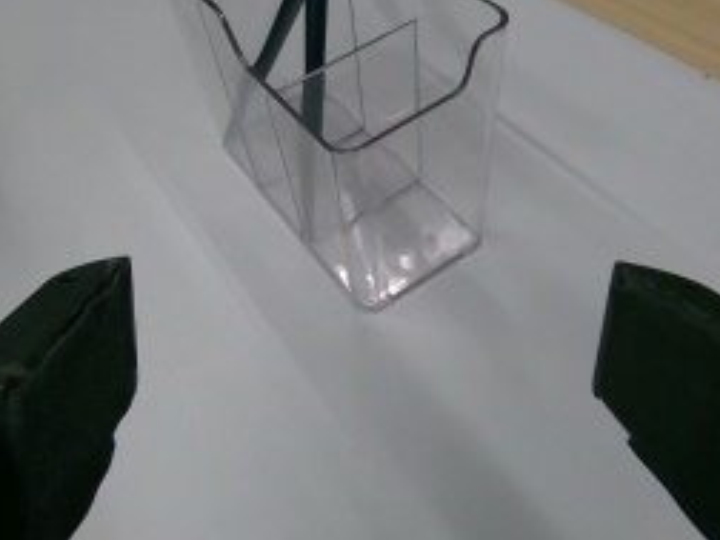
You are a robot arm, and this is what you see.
### Using depth, how far is the spot at pixel (x=121, y=112) from the spot at pixel (x=167, y=498), in mm? A rough figure will do. Answer in JSON.
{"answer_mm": 209}

### closer one? the spot at pixel (x=338, y=290) / the spot at pixel (x=167, y=498)
Answer in JSON.
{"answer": "spot at pixel (x=167, y=498)"}

### Which of the spot at pixel (x=527, y=524) and the spot at pixel (x=101, y=118) is at the front, depth-wise? Answer in JSON.
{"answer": "spot at pixel (x=527, y=524)"}

### Estimate depth: the spot at pixel (x=584, y=272). Report lengths in mm. A rough figure will do. Answer in JSON.
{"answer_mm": 241}

